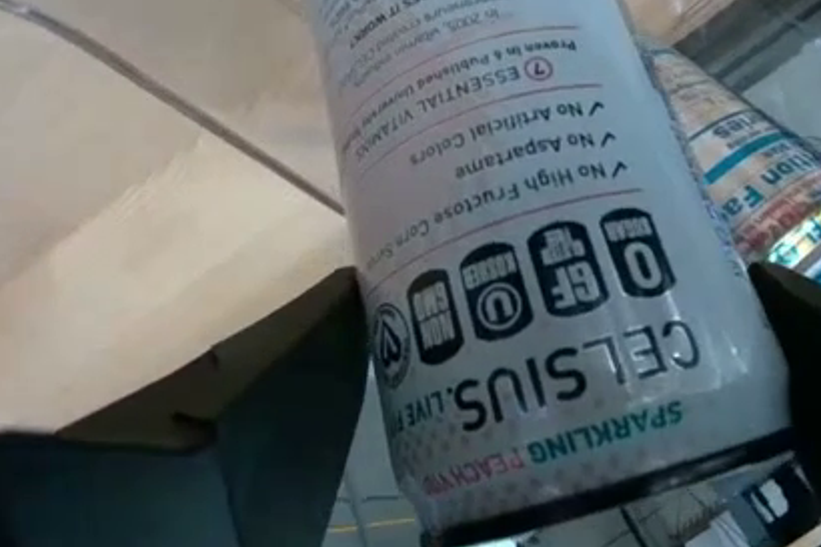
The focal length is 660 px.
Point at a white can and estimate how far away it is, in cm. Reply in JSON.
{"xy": [581, 373], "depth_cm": 8.0}
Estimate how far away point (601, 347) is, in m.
0.08
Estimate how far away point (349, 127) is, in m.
0.11
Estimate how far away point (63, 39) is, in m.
0.17
